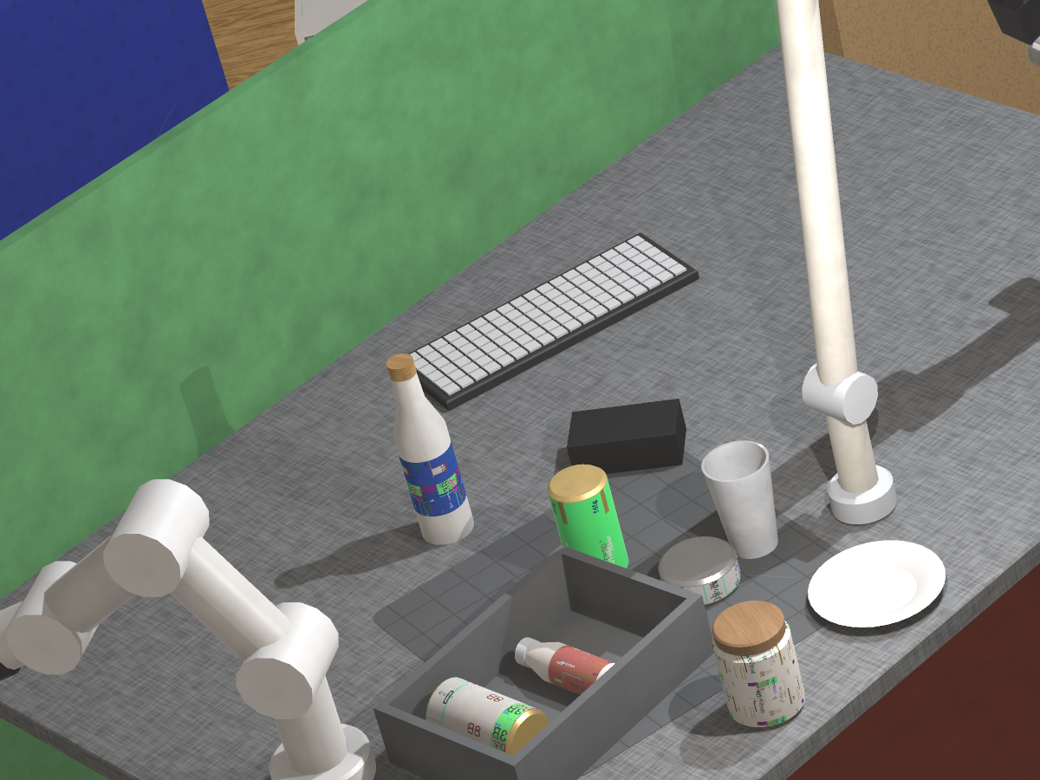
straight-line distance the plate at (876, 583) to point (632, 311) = 0.66 metres.
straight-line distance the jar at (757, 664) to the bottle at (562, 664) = 0.24 metres.
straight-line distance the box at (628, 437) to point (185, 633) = 0.54 metres.
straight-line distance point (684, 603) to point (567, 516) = 0.20 metres.
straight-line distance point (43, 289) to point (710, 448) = 0.77 metres.
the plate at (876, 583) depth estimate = 4.11 metres.
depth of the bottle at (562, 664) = 4.06 metres.
